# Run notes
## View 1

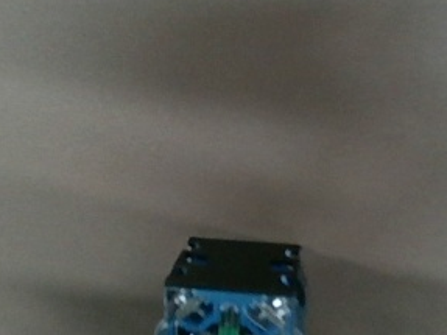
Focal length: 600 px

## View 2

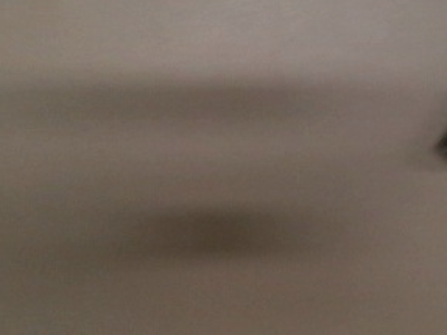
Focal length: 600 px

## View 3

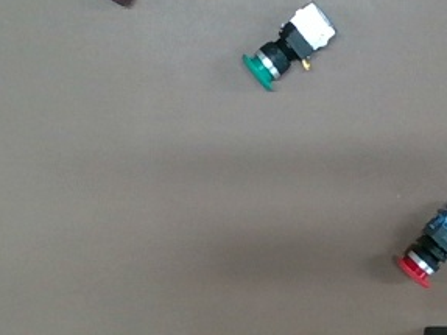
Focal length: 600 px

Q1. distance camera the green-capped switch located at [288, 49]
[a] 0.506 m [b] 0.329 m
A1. [a] 0.506 m

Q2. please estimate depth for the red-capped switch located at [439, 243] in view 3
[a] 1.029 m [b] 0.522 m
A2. [b] 0.522 m

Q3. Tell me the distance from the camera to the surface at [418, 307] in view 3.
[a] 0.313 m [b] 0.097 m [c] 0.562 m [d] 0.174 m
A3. [c] 0.562 m

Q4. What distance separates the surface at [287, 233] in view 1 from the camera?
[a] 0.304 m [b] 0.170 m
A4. [b] 0.170 m

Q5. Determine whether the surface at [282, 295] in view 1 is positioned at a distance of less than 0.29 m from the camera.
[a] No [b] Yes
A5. [b] Yes

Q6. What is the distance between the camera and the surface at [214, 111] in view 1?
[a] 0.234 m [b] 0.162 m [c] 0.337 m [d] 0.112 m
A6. [b] 0.162 m

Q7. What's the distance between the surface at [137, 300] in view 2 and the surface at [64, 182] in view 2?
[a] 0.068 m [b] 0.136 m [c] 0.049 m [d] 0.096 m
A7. [d] 0.096 m

